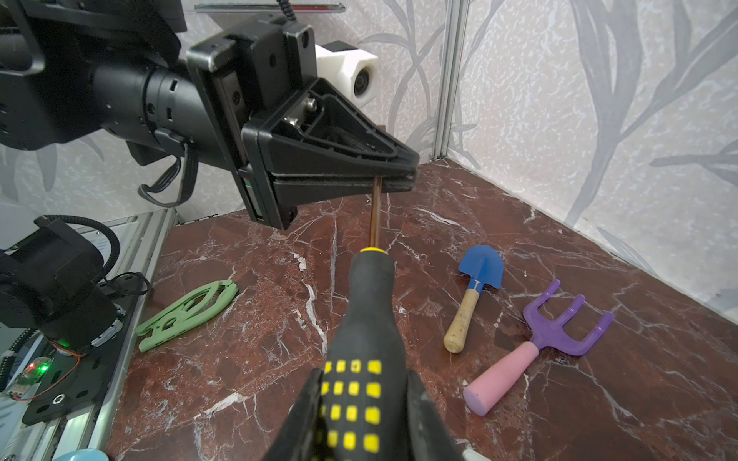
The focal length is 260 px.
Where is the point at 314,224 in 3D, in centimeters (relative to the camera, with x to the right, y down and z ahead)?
(-9.0, -1.5, 52.6)

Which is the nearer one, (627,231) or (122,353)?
(122,353)

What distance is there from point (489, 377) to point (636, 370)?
172 millimetres

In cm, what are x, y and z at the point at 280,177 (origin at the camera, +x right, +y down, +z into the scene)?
(-4.3, -2.8, 14.3)

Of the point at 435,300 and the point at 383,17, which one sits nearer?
the point at 435,300

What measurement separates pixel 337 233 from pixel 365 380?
1.430ft

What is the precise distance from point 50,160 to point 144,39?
0.585 metres

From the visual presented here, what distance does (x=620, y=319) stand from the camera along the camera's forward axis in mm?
332

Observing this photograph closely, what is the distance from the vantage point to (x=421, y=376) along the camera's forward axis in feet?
0.962

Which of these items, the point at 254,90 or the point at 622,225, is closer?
the point at 254,90

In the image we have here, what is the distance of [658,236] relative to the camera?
1.296ft

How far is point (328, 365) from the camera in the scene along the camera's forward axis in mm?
74

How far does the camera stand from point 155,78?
146 millimetres

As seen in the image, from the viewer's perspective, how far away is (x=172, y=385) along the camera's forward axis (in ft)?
0.988

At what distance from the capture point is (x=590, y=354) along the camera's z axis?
0.990 feet

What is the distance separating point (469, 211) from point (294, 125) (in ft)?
1.559

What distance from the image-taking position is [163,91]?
0.144m

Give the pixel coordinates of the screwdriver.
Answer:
[367, 315]
